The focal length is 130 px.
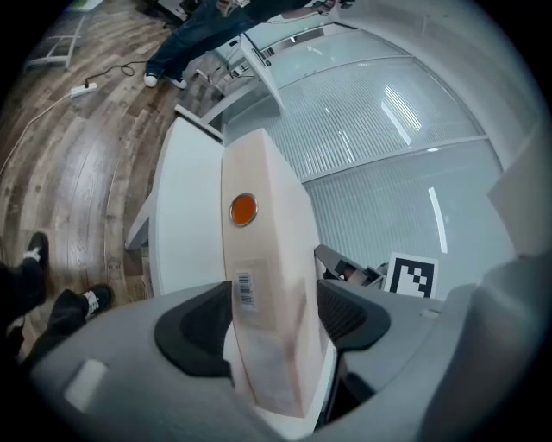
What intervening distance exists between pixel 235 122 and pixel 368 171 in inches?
53.85

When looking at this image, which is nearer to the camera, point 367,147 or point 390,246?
point 390,246

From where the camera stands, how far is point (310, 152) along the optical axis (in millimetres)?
794

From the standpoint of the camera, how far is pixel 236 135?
114.5cm

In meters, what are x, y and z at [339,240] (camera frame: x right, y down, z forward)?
(0.352, 0.120, 0.675)

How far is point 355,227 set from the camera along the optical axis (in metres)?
0.64

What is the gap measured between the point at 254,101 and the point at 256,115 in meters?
0.25

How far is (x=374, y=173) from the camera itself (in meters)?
0.61

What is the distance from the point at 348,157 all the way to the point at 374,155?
0.16 meters

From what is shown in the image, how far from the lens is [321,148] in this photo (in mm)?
762

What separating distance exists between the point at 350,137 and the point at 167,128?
1338 millimetres

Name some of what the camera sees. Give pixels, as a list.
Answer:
- board (258, 225)

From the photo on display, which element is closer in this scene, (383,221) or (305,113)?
(383,221)

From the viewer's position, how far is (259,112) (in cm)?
104.7

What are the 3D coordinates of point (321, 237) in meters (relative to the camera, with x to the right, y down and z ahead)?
(0.261, 0.110, 0.722)

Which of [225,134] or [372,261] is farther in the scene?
[225,134]

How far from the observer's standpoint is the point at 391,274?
0.386 ft

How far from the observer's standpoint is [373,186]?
61.0 cm
